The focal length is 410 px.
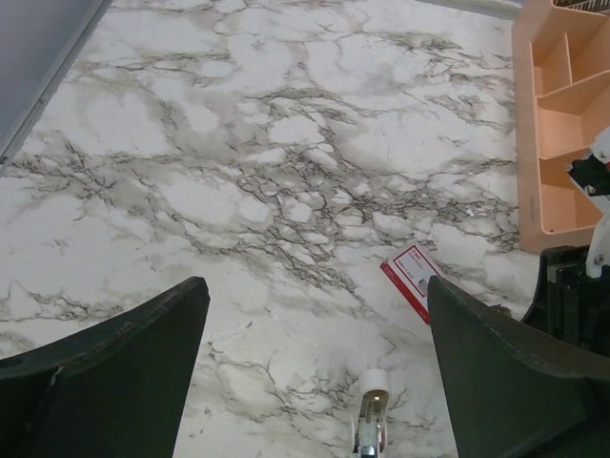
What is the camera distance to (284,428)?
327 mm

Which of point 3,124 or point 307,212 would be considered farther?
point 3,124

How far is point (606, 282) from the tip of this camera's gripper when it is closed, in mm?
186

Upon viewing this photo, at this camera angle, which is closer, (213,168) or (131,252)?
(131,252)

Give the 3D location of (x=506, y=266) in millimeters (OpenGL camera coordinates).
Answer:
(195, -36, -383)

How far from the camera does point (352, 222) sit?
40.2 centimetres

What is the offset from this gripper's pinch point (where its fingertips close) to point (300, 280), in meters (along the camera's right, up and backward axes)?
(-0.007, -0.026, -0.228)

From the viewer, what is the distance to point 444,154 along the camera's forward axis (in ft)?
1.432

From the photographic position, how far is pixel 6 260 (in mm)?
385

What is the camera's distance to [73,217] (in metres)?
0.403

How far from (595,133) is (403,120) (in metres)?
0.195

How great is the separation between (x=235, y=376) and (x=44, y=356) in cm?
27.9

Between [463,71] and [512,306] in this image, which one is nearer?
[512,306]

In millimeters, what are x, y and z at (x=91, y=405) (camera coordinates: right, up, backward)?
(-40, -33, -80)

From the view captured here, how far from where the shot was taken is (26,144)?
0.437 m

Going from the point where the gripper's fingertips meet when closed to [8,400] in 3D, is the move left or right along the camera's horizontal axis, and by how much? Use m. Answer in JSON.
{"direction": "left", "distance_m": 0.046}

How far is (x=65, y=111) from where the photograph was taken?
455 millimetres

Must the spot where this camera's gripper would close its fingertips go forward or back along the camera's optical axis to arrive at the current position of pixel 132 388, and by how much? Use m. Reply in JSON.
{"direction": "back", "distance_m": 0.054}

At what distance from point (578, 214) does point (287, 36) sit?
1.266 feet

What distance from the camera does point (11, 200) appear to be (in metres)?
0.410

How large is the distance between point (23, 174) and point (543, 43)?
56.5 centimetres

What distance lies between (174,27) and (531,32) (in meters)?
0.419

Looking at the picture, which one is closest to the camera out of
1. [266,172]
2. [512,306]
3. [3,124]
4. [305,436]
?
[305,436]

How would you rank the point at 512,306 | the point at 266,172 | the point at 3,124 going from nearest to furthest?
the point at 512,306
the point at 266,172
the point at 3,124

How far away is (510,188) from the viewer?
0.419m

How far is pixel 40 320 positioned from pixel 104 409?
337mm

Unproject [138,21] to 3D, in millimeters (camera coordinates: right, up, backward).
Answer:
(-199, 249, -513)
